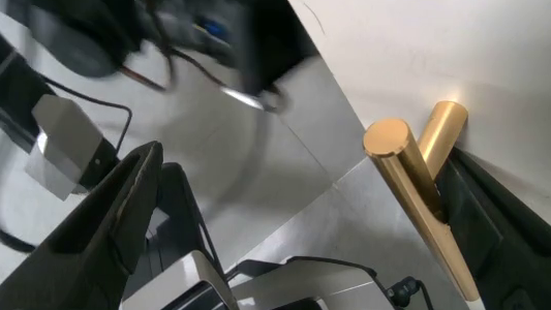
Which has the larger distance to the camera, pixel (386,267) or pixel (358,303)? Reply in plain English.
From the camera's viewpoint, the farther of pixel (386,267) and pixel (358,303) is pixel (386,267).
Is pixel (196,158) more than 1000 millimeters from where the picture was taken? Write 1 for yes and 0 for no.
0
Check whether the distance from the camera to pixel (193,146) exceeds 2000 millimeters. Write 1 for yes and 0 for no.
0
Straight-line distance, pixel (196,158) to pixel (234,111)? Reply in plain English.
In the real scene, pixel (196,158) and pixel (234,111) are separated by 131 millimeters, point to point.
